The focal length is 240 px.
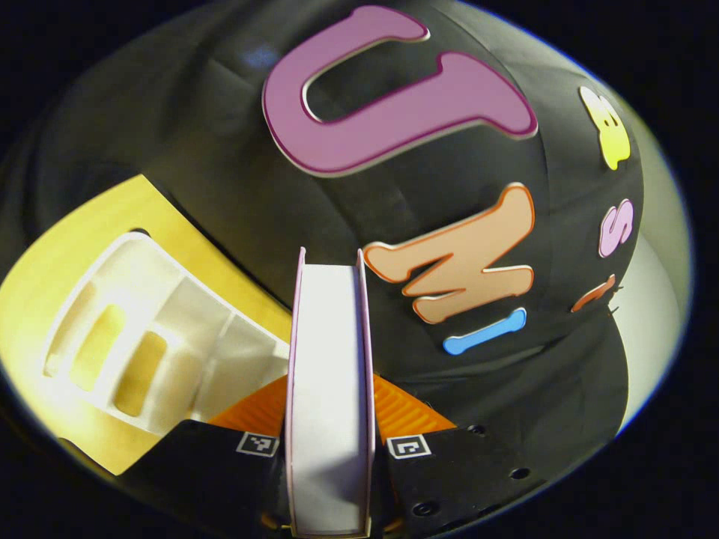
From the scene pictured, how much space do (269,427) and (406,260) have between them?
0.369 metres

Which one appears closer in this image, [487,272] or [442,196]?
[442,196]

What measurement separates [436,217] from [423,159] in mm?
107

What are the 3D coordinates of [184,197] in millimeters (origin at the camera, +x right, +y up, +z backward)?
(-310, 152, -329)

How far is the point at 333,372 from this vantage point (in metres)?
0.103

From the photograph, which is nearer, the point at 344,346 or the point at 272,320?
the point at 344,346

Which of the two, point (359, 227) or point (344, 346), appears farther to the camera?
point (359, 227)

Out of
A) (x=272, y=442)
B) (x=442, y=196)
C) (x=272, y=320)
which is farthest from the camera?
(x=272, y=320)

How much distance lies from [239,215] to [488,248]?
1.457ft

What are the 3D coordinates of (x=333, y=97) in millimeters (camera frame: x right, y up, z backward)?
(-25, 248, -229)

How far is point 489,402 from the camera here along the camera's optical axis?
2.423ft

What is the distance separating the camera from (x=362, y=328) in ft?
0.392

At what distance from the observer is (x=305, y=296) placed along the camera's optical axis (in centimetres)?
13.1

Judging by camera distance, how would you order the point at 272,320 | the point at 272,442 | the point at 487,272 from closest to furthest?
the point at 272,442 → the point at 487,272 → the point at 272,320

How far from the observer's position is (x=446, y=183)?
1.026 ft

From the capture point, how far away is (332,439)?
3.05 inches

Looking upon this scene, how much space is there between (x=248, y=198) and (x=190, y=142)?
0.154 metres

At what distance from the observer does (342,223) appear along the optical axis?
0.370 meters

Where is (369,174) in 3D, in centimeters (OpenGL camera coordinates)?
(1.7, 14.9, -30.7)

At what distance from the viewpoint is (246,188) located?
330 mm

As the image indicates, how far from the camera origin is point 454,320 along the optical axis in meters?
0.559

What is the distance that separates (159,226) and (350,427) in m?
0.552

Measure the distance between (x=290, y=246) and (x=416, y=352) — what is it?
52.3 centimetres
